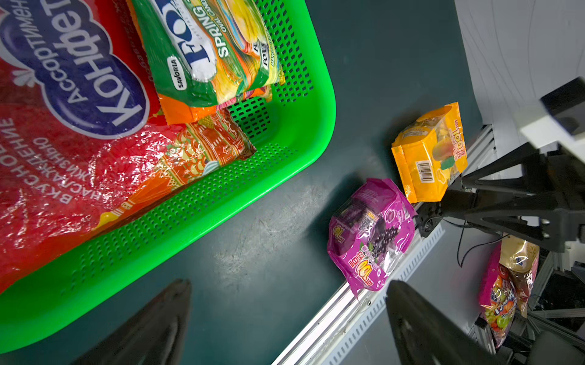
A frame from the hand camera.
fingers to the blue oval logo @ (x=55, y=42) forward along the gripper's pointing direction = 9.9cm
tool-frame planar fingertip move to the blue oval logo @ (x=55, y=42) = 15.7cm to the left and 10.3cm up
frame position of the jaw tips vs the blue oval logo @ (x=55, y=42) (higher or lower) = lower
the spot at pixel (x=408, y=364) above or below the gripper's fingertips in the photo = below
